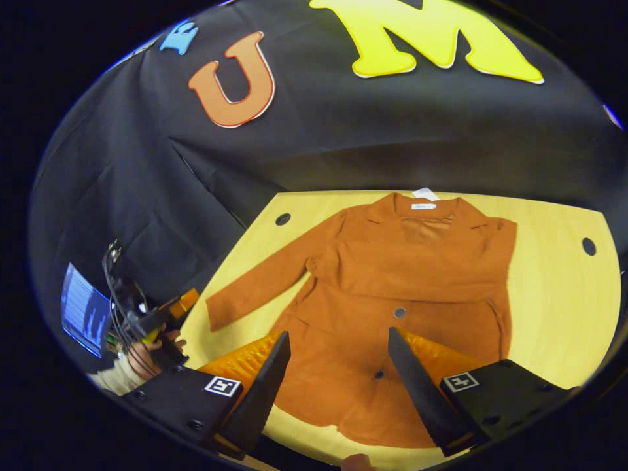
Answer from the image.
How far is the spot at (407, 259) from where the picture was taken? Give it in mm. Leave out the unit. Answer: 358
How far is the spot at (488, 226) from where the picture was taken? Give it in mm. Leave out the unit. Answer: 309
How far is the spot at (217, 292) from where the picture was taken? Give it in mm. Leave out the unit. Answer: 543
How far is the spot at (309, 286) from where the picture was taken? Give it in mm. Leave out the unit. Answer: 417
